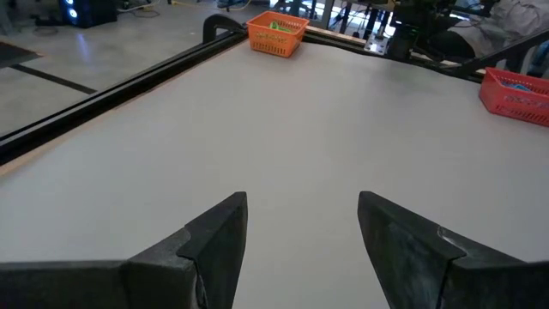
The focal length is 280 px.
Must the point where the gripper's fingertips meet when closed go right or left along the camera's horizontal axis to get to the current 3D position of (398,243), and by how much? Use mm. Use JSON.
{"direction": "right", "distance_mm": 24}

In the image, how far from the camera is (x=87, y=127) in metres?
0.34

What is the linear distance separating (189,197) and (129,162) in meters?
0.09

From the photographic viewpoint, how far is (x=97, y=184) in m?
0.28

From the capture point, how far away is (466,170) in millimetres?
386

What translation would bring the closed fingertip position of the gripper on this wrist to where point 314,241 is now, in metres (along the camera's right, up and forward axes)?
(0.025, -0.060, 0.154)

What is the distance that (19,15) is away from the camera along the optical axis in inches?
105.60

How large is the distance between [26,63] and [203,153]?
263.9 cm

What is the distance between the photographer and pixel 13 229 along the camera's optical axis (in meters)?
0.23

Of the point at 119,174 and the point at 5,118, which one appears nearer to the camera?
the point at 119,174

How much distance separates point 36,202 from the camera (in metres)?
0.25

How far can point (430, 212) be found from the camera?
314 millimetres

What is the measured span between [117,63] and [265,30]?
221.7 centimetres

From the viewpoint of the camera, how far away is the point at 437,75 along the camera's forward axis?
0.67 meters

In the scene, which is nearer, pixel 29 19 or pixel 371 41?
pixel 371 41

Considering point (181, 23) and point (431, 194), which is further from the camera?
point (181, 23)

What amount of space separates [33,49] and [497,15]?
345.2cm

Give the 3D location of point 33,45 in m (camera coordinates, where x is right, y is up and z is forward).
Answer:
(-2.088, 0.963, 2.355)

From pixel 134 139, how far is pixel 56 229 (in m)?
0.13

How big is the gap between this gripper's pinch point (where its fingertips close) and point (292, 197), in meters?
0.19

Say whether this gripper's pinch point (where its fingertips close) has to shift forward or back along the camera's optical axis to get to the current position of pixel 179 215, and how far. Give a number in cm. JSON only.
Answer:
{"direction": "forward", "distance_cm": 15.6}

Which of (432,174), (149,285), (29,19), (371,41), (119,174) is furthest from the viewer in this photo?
(29,19)

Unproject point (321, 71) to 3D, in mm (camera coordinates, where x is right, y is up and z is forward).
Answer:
(94, 182, 589)

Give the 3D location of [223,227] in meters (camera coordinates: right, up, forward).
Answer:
(-0.015, -0.019, 0.076)

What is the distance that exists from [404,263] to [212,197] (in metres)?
0.24

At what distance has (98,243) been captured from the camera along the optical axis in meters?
0.23

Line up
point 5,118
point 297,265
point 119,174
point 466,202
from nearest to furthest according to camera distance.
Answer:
point 297,265 → point 119,174 → point 466,202 → point 5,118
